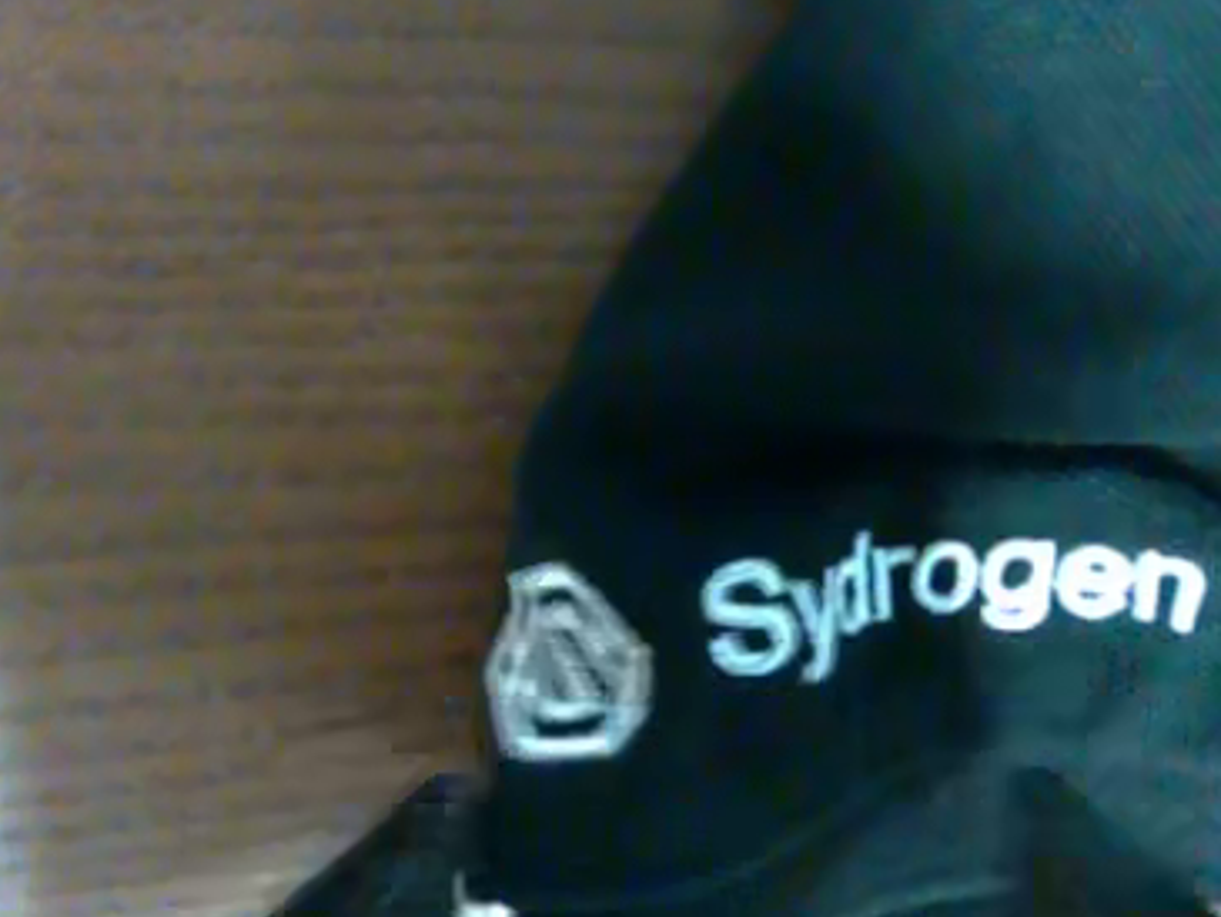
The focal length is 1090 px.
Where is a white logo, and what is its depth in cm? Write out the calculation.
Pixel: (567, 674)
Endpoints: (568, 567), (568, 758)
Apparent size = 758 - 567 = 191 px
True size ≈ 1.5 cm
Depth = focal length · true size / apparent size = 1090 · 1.5 / 191 = 8.6 cm
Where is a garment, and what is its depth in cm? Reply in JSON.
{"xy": [1155, 443], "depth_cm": 10.1}
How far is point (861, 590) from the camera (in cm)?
9.4
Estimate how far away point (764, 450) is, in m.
0.095
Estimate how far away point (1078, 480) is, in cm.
10.1
